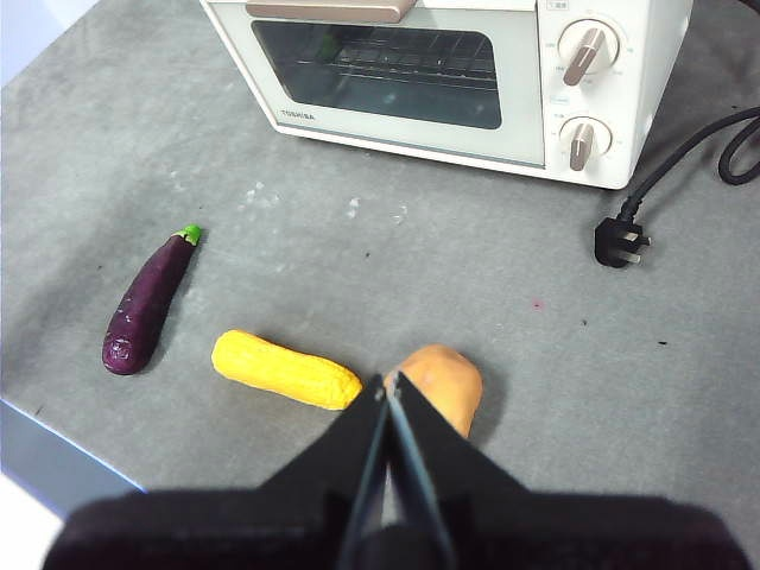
Using clock directions with 12 straight ahead, is the yellow corn cob nearer 3 o'clock or 9 o'clock for someone in front of the camera facing it?
3 o'clock.

Which side, right or left, should the arm veer to avoid clipping the purple eggplant?
Right.

Pulling a string tight with the tan potato as the anchor and the purple eggplant as the far end, which way does it stretch in the image, right or left?
Left.

Suppose someone pokes the yellow corn cob so it slides right in the picture; does it go away from the centre or toward the centre of the frame?
Toward the centre.

